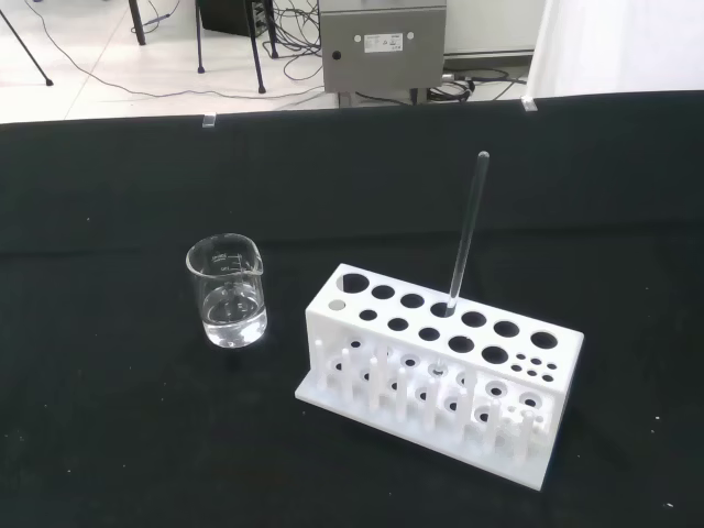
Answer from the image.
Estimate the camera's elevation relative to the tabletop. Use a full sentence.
The camera is 50.0 cm above the tabletop.

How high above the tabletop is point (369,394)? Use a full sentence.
Measured up from the tabletop, point (369,394) is at 2.6 cm.

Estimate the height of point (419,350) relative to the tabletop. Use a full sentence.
Relative to the tabletop, the height of point (419,350) is 8.2 cm.

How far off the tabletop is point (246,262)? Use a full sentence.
Point (246,262) is 7.2 cm above the tabletop.

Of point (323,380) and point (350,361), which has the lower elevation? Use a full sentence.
The one that's lower is point (323,380).

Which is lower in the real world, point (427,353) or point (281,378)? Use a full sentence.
Of point (427,353) and point (281,378), point (281,378) is lower.

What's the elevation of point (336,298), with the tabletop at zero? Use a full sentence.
Point (336,298) is 8.7 cm above the tabletop.

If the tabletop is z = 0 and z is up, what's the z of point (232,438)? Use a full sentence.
Measured up from the tabletop, point (232,438) is at 0.0 cm.

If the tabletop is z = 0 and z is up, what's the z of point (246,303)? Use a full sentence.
Point (246,303) is 5.2 cm above the tabletop.

